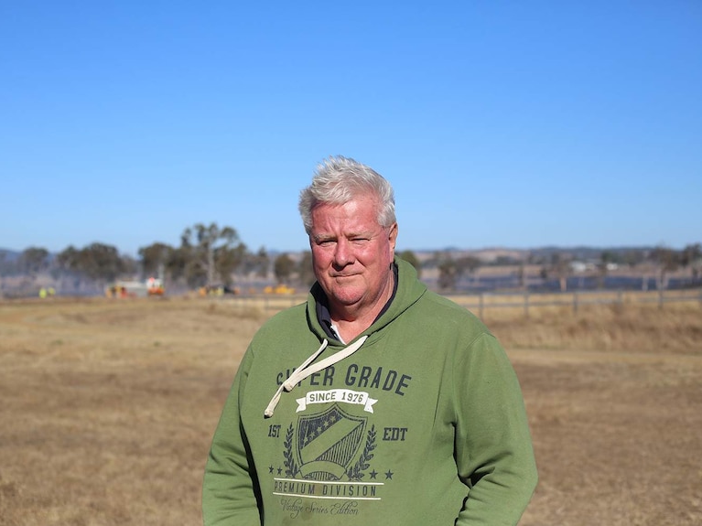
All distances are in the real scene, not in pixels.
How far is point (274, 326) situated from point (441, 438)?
71 cm

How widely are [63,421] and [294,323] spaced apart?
30.1ft

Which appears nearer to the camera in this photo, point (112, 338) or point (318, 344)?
point (318, 344)

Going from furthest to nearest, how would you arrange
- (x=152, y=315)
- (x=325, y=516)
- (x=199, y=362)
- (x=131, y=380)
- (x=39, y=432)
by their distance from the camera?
(x=152, y=315) > (x=199, y=362) > (x=131, y=380) > (x=39, y=432) > (x=325, y=516)

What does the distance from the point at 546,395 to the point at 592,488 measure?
6.36 metres

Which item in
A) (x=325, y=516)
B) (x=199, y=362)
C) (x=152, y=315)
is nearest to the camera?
(x=325, y=516)

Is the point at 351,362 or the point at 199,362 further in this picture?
the point at 199,362

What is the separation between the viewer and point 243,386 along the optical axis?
2.69m

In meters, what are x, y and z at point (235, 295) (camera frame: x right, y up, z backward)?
(-9.01, -2.50, -63.93)

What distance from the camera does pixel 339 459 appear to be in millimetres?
2381

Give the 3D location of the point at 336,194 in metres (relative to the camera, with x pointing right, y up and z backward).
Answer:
(-0.04, 0.21, -2.48)

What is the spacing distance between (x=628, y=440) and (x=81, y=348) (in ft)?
51.6

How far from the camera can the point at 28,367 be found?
17.8m

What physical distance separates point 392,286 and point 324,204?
37 centimetres

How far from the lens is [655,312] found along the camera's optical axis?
2776 centimetres

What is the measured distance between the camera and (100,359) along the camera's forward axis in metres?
20.2

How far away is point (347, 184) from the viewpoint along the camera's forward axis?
248 cm

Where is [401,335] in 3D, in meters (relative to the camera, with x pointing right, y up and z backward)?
(0.15, -0.22, -2.45)

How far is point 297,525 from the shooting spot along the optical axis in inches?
94.8

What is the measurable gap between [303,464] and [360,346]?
1.27 feet

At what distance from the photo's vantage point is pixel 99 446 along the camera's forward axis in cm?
931

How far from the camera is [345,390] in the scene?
2.40 metres
